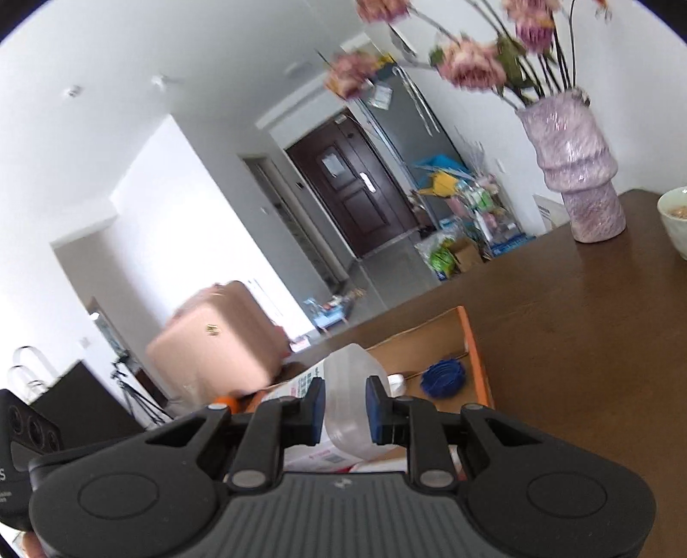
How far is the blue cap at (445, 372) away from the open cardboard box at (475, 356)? ~0.3 ft.
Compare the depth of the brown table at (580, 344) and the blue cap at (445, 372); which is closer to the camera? The brown table.
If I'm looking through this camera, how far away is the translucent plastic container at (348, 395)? ~0.5 ft.
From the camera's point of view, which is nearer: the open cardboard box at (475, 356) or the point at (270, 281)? The open cardboard box at (475, 356).
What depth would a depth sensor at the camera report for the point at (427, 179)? ~8.5 ft.
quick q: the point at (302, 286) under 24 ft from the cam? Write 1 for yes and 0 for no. 1
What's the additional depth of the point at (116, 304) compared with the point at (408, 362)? ~9.9 ft.
